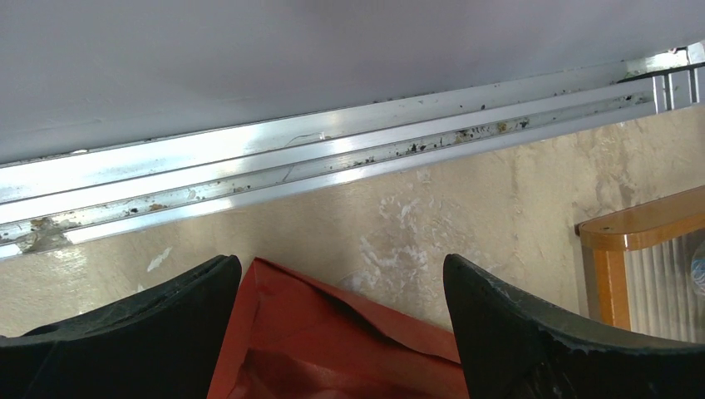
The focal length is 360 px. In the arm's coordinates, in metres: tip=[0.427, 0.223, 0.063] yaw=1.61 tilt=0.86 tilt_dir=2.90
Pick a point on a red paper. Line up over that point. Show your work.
Red paper: pixel (317, 344)
Where the gripper would land: (316, 245)
Offset right in the image ≈ -0.002 m
Offset up in the image ≈ -0.050 m
Image right, in the arm's axes = (cos(yaw), sin(yaw)) = (cos(1.61), sin(1.61)) = (-0.039, 0.999)
Image up, in the arm's axes = (-sin(yaw), cos(yaw)) = (-0.999, -0.039)
Move = offset right × image right + offset up × image up = -0.002 × (-0.039, 0.999) + (-0.050) × (-0.999, -0.039) = (0.050, 0.000) m
Goal = tip + move = (0.427, 0.223) + (0.050, 0.000) = (0.477, 0.223) m
Distance to move = √(0.050² + 0.000²) = 0.050 m
Lined up to begin with (within 0.02 m)? 0.050 ≥ 0.02, so no
